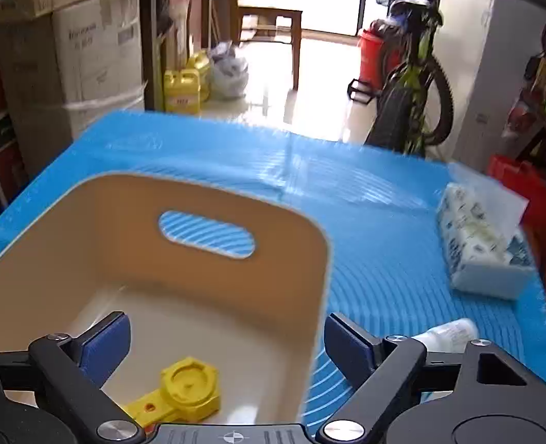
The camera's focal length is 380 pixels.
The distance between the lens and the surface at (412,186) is 0.53 metres.
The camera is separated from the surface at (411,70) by 0.93 metres.
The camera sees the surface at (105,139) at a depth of 0.56 metres.
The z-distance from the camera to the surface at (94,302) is 0.32 metres.
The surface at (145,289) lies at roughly 0.35 metres from the camera.
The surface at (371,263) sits 0.41 metres from the camera.
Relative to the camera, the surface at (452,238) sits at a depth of 0.41 metres.
